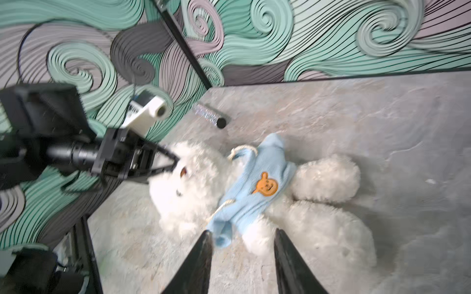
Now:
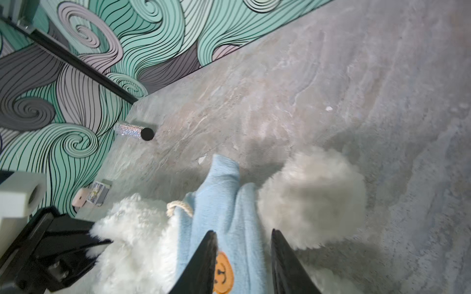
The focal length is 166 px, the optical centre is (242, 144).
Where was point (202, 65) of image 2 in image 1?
[285, 80]
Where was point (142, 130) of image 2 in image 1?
[219, 118]
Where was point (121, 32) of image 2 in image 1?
[229, 30]
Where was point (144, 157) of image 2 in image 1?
[212, 141]
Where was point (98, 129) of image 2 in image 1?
[177, 100]
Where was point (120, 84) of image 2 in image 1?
[205, 69]
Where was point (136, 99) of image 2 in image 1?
[211, 86]
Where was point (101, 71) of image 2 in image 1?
[196, 54]
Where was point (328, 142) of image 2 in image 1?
[422, 214]
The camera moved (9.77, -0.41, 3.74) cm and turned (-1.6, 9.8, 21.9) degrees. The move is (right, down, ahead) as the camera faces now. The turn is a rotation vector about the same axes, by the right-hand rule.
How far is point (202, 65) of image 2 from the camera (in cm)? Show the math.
In image 1: (285, 80)
Lens distortion: small, but non-square pixels can throw off triangulation
Depth by eye ≈ 58.1 cm
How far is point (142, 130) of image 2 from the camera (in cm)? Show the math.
In image 1: (219, 118)
Lens distortion: small
Corrected for the turn = (219, 118) rotated by (1.6, -9.8, -21.9) degrees = (180, 129)
Parallax in x = 180 − 142 = 38 px
Pixels from centre = 180 − 242 = -62 px
Depth = (focal length × move right − pixels from centre × move ahead) / parallax = (166 × 9.77 − (-62) × 3.74) / 38 = (1621.82 − (-231.88)) / 38 = 1853.7 / 38 = 48.8 cm
